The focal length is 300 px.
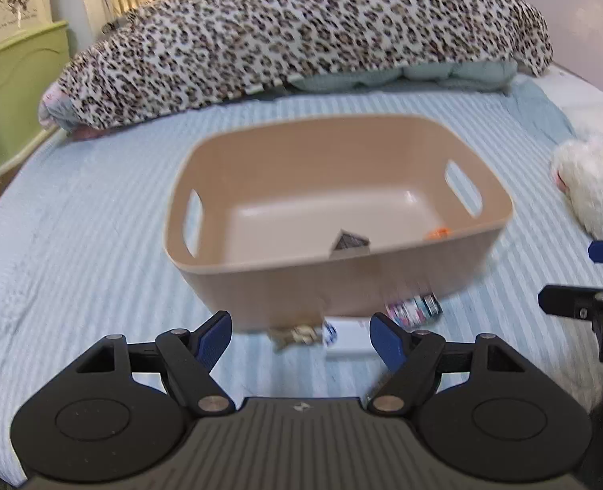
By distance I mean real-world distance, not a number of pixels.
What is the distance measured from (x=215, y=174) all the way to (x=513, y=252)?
37.0 cm

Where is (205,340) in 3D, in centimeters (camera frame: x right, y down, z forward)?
(-3.7, 3.7, 10.7)

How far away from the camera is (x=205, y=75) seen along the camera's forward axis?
0.582m

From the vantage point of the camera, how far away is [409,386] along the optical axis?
0.065m

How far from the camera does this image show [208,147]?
30.3cm

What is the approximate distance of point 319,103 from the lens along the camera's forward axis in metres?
0.602

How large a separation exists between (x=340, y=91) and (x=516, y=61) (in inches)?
22.56

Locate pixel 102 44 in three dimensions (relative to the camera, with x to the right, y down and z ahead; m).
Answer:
(-0.570, -0.573, 0.556)

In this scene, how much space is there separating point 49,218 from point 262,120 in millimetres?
487

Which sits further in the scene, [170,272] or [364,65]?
[364,65]

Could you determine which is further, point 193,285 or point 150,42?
point 150,42

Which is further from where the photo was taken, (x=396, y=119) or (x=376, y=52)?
(x=376, y=52)

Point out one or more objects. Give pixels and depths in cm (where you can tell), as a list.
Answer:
- small dark packet (349,243)
- leopard-print blanket (281,45): 54.6 cm
- beige plastic basket (401,288): 23.2 cm
- white plush toy (592,185)
- colourful printed packet (415,309): 24.5 cm
- white box (347,338): 23.9 cm

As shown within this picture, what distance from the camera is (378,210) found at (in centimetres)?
36.9

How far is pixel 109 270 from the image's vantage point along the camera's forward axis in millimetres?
329

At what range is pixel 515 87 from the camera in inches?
23.73

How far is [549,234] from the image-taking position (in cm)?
30.4

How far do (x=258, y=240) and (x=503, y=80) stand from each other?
32.71 inches
